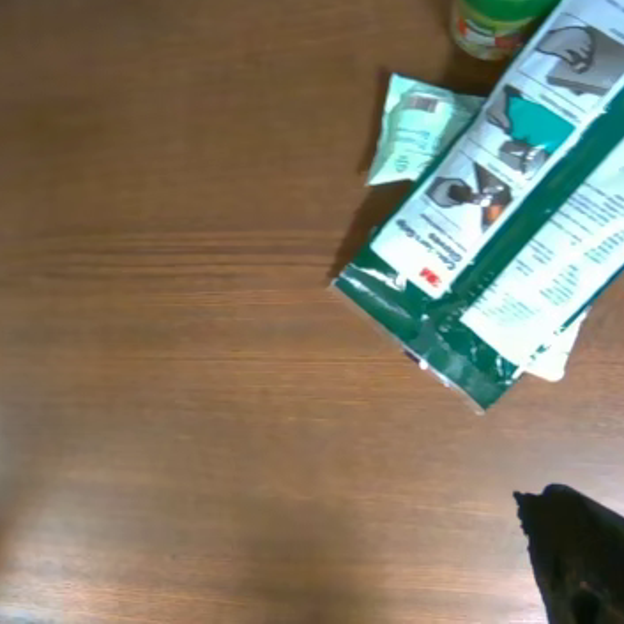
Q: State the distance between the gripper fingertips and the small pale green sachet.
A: approx. 37.2 cm
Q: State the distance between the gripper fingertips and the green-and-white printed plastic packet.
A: approx. 34.9 cm
